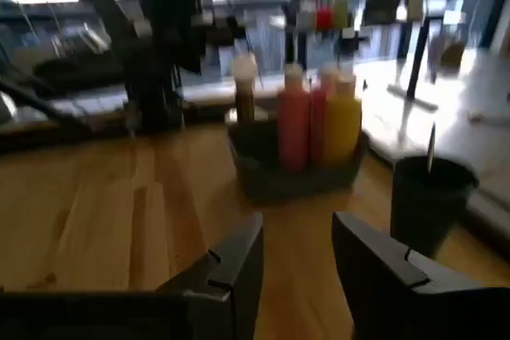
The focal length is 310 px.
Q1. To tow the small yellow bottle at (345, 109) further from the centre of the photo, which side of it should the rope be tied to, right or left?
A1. right

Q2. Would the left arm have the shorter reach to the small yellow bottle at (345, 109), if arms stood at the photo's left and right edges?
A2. no

